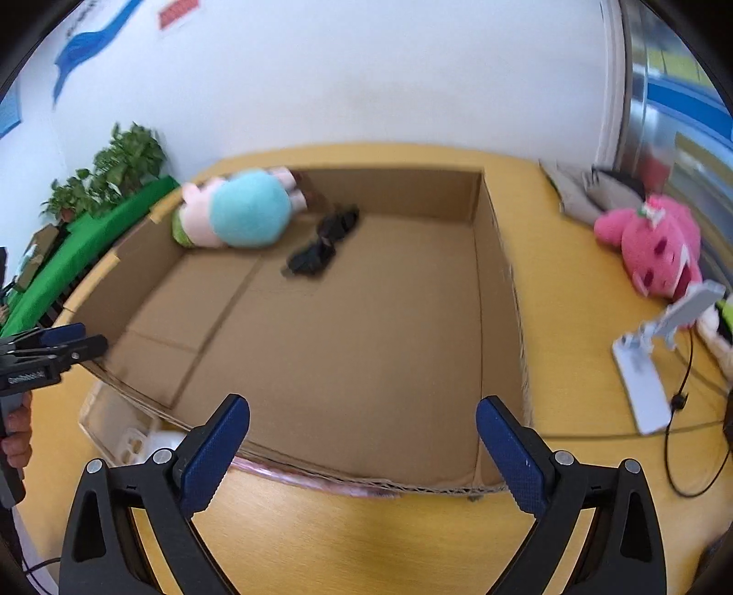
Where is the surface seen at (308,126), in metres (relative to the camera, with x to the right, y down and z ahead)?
(-0.160, -0.564, 0.694)

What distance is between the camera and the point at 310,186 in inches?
14.32

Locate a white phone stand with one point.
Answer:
(642, 387)

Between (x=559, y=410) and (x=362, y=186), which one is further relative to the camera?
(x=362, y=186)

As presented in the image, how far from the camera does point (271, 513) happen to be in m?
0.151

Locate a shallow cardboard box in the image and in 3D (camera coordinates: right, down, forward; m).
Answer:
(499, 293), at (0.103, -0.015, 0.191)

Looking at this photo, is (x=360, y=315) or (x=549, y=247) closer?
(x=360, y=315)

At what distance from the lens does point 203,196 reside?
30.7 centimetres

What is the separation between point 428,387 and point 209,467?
0.168 meters

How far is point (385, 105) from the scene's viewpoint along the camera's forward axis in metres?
0.602

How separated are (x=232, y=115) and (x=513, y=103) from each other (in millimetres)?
859

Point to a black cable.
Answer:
[678, 401]

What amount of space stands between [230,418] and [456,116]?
795 mm

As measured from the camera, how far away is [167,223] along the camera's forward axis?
32.4 centimetres

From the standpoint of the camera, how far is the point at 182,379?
0.223m

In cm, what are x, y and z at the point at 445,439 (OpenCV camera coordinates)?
(5.9, 8.9, 17.5)

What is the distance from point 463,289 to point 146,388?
1.125 feet

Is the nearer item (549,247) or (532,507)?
(532,507)

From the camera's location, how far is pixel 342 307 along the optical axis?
0.869 ft

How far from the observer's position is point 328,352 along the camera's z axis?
0.233 metres

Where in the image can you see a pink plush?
(655,242)
